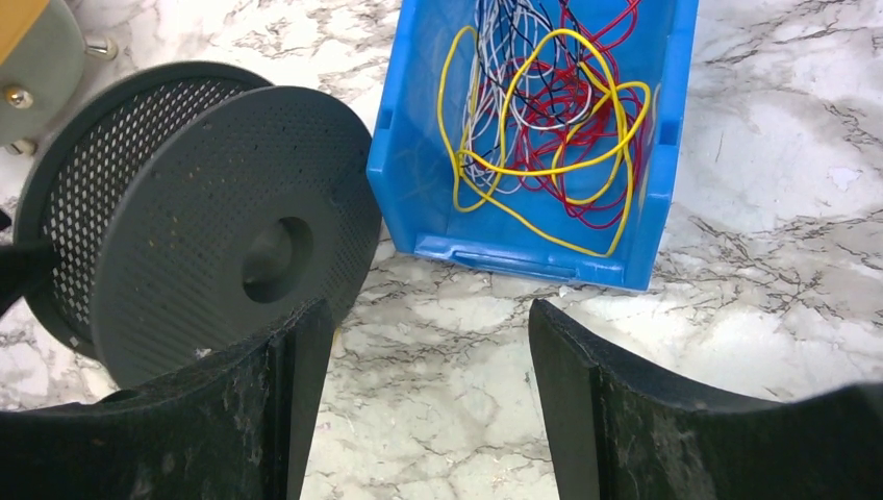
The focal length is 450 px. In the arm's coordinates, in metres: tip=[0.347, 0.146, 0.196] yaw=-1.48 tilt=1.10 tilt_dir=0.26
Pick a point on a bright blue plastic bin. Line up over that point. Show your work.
Bright blue plastic bin: pixel (427, 231)
Where the gripper would land: (520, 327)
Gap right in the picture ≈ -0.051 m
Gap up in the picture ≈ 0.062 m
Picture right, in the arm's axes = (cos(yaw), sin(yaw)) = (cos(-1.48), sin(-1.48)) = (0.091, -0.996)
Picture up, in the arm's axes = (-sin(yaw), cos(yaw)) = (0.996, 0.091)
Move = gap right · picture right + gap up · picture up = -0.051 · (0.091, -0.996) + 0.062 · (0.996, 0.091) = (0.057, 0.056) m
Target = tip + move = (0.347, 0.146) + (0.057, 0.056) = (0.404, 0.202) m
Length of the move = √(0.057² + 0.056²) = 0.080 m
Lined up before moving (within 0.02 m)? 0.080 ≥ 0.02, so no
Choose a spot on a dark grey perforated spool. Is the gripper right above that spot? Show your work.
Dark grey perforated spool: pixel (86, 167)
Where the gripper would land: (520, 327)
Gap right in the picture ≈ -0.162 m
Gap up in the picture ≈ 0.068 m
Picture right, in the arm's axes = (cos(yaw), sin(yaw)) = (cos(-1.48), sin(-1.48)) = (0.091, -0.996)
Picture up, in the arm's axes = (-sin(yaw), cos(yaw)) = (0.996, 0.091)
Move = gap right · picture right + gap up · picture up = -0.162 · (0.091, -0.996) + 0.068 · (0.996, 0.091) = (0.053, 0.168) m
Target = tip + move = (0.347, 0.146) + (0.053, 0.168) = (0.400, 0.314) m
Length of the move = √(0.053² + 0.168²) = 0.176 m
Lined up (within 0.02 m)? 0.176 ≥ 0.02, so no
